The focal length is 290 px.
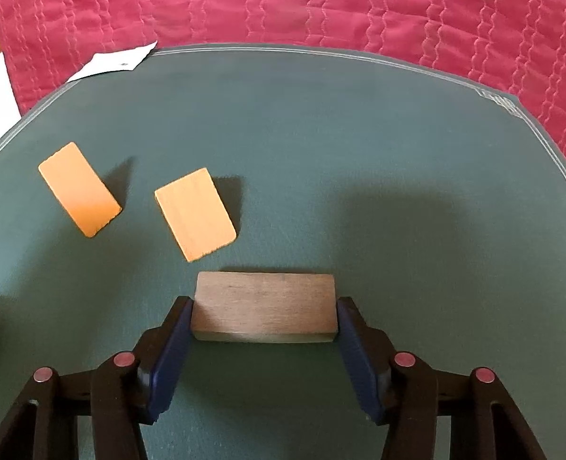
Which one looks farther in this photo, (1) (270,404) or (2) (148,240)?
(2) (148,240)

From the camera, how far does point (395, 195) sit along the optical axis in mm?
180

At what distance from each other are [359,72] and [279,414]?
1.173 ft

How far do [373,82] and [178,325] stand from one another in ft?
1.06

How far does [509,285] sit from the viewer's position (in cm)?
13.7

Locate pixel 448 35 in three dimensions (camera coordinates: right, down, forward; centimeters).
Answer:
(28.7, -32.3, 35.1)

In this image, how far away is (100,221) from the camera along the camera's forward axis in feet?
0.51

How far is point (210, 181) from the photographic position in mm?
145

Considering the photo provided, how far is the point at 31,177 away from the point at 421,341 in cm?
31.9

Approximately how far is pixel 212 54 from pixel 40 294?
379 millimetres

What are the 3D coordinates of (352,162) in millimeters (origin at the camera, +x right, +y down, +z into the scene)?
(50, -48, 201)

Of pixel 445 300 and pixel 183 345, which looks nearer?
pixel 183 345

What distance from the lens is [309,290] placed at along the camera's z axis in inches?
4.74

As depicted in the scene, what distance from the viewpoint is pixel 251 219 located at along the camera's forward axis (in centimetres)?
16.4

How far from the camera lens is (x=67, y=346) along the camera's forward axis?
0.11 meters

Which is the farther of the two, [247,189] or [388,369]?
[247,189]

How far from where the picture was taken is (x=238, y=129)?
0.22 metres
